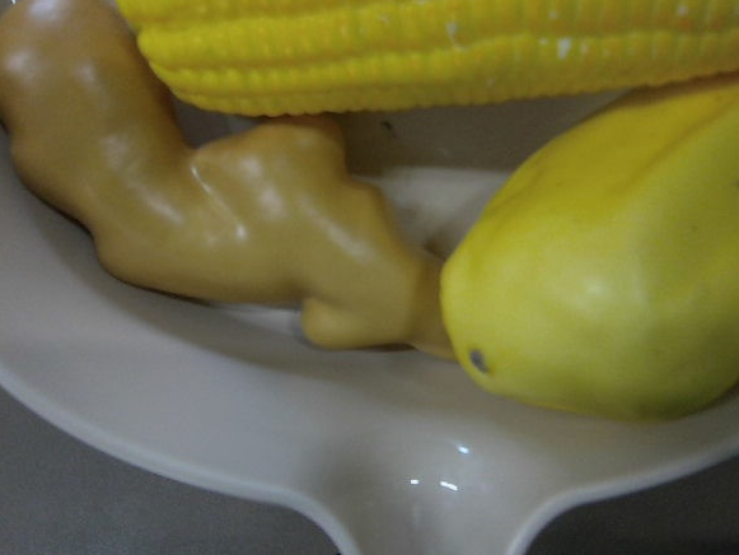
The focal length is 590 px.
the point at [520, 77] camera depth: 11.4 centimeters
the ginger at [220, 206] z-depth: 13.8 centimeters
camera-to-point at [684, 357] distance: 10.1 centimeters
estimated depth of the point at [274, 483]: 10.9 centimeters
